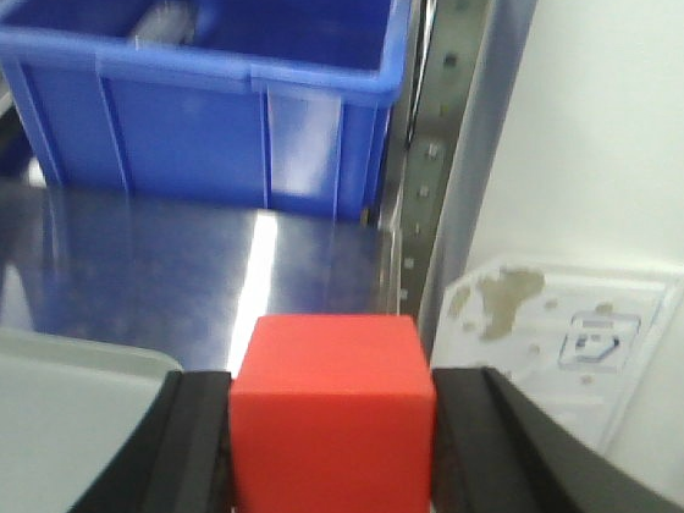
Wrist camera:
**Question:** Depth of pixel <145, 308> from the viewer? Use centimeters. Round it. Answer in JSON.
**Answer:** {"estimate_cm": 45}

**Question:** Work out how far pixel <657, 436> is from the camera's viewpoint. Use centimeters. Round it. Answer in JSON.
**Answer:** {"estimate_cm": 98}

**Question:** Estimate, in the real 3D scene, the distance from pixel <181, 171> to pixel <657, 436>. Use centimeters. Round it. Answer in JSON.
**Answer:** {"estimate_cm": 86}

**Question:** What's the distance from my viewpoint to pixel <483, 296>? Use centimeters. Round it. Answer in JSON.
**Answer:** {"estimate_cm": 83}

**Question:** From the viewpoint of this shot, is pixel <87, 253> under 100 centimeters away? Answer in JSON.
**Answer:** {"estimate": true}

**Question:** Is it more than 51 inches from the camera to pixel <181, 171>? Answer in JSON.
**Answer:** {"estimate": false}

